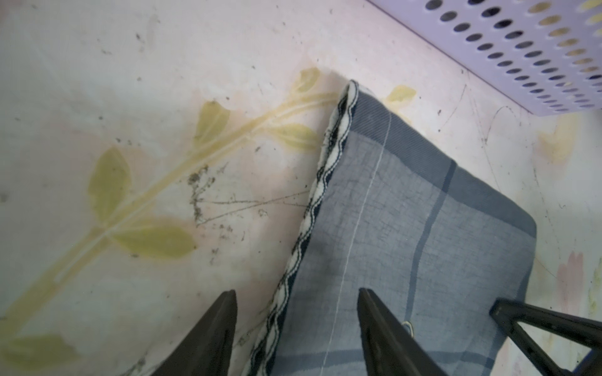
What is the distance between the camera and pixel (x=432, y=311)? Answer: Close to 15.2 centimeters.
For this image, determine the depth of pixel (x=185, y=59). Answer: Approximately 9.1 centimeters.
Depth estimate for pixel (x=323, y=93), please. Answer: About 12.0 centimeters from the camera.
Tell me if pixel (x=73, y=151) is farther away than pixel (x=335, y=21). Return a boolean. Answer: false
